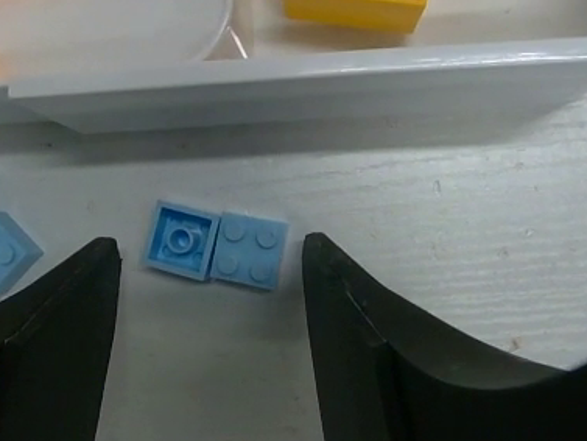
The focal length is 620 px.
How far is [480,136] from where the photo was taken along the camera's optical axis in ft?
0.507

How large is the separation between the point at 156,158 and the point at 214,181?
0.054ft

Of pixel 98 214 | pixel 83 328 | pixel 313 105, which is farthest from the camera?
pixel 98 214

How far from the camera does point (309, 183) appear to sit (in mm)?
156

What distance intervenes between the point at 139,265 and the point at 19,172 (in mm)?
42

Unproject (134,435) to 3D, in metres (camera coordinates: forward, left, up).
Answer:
(0.157, 0.040, -0.054)

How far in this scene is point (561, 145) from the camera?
0.154 meters

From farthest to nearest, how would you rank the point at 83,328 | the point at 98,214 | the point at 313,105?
the point at 98,214, the point at 313,105, the point at 83,328

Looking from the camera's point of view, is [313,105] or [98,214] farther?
[98,214]

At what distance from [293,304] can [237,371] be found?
2.2 cm

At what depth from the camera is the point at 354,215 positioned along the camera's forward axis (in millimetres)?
155

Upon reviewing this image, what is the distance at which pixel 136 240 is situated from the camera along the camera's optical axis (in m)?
0.157

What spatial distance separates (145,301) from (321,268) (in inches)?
2.29

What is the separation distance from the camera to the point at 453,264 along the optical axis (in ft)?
0.507

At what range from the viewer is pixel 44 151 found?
0.520ft

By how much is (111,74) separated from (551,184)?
0.350ft

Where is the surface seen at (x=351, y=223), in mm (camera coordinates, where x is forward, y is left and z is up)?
(156, -14, -1)

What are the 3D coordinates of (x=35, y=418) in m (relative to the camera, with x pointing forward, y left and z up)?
(0.085, 0.036, -0.028)

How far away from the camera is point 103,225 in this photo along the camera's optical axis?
0.158m

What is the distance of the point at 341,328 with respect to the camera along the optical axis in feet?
0.315

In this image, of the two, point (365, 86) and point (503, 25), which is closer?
point (365, 86)

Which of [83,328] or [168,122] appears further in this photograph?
[168,122]

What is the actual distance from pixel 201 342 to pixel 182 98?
6.4 cm
